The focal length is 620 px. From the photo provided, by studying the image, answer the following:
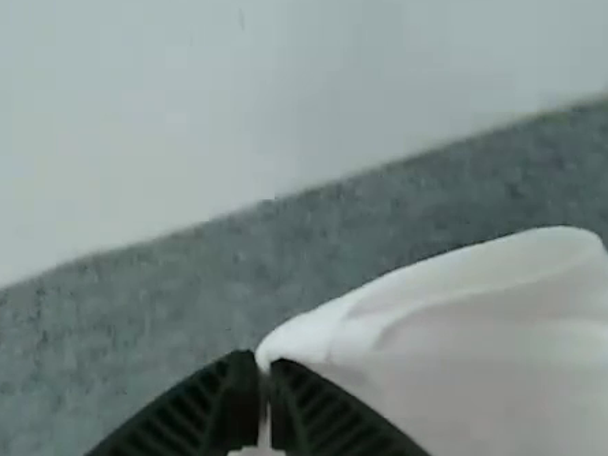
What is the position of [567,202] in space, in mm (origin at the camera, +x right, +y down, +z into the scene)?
(131, -12, 312)

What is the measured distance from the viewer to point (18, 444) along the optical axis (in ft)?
0.979

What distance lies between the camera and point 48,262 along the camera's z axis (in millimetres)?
354

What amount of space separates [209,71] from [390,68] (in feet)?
0.275

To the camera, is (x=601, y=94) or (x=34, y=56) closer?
(x=34, y=56)

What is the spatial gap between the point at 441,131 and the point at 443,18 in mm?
74

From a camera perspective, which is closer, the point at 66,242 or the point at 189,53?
the point at 189,53

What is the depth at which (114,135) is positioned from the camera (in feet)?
0.949

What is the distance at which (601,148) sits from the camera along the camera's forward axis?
1.068 ft

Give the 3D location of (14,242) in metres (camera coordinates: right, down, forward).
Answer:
(-0.158, 0.008, 0.335)

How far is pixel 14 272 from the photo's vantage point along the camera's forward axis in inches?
13.96

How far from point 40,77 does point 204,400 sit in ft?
0.634

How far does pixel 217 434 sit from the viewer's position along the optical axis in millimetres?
107

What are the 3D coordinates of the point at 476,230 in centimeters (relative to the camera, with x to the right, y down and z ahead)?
(8.7, 0.1, 31.3)

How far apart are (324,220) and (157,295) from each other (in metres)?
0.099

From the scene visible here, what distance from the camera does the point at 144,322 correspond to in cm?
32.3

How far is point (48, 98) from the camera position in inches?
10.46

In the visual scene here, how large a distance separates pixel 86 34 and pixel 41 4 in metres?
0.019

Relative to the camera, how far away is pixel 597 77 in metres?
0.329

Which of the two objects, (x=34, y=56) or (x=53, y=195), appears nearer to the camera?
(x=34, y=56)

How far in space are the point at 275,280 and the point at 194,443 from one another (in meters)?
0.221
